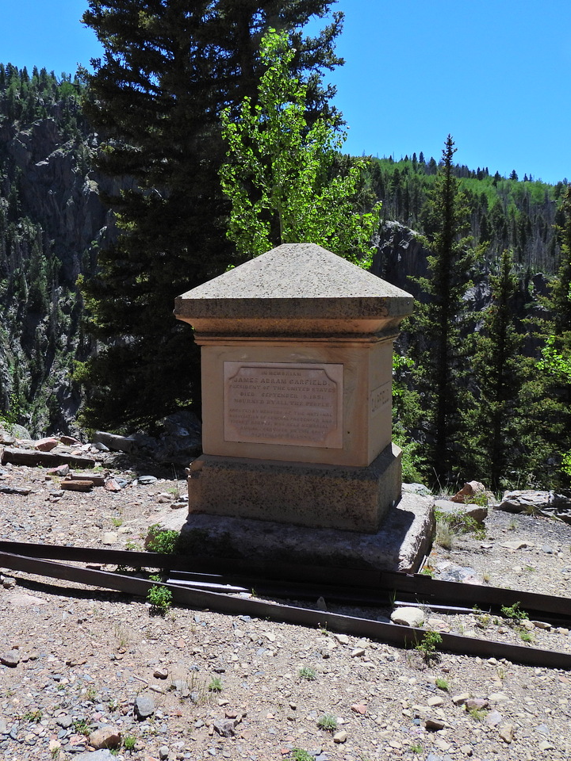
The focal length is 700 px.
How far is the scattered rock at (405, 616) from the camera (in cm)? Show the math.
Edge pixels: (391, 613), (425, 619)
Actual size ~ 23.6 cm
Size in the image = sqrt((425 - 391)**2 + (619 - 613)**2) = 35 px
Depth = focal length * actual size / size in the image = 700 * 23.6 / 35 = 472.0 cm
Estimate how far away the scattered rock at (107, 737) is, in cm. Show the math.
Edge pixels: (88, 737), (121, 737)
Actual size ~ 16.0 cm
Size in the image = 121 - 88 = 33 px
Depth = focal length * actual size / size in the image = 700 * 16.0 / 33 = 339.4 cm
